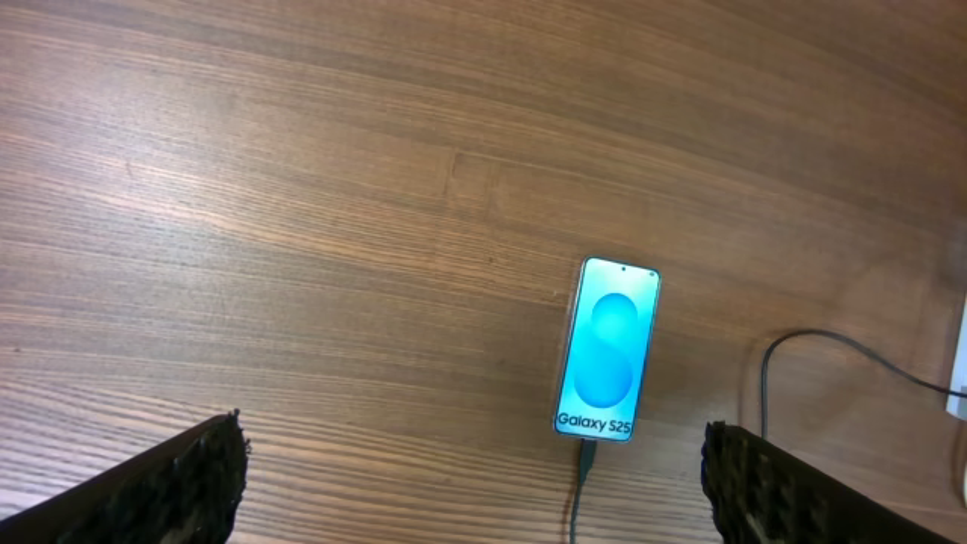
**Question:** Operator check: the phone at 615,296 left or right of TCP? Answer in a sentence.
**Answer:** Relative to the gripper, the phone at 615,296 is on the right.

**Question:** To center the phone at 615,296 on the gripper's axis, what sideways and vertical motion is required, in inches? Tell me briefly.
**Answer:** Go 4in right and 5in down.

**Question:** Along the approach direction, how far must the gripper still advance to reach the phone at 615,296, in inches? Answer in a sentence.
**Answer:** The gripper's remaining advance to be level with the phone at 615,296 is 11in.

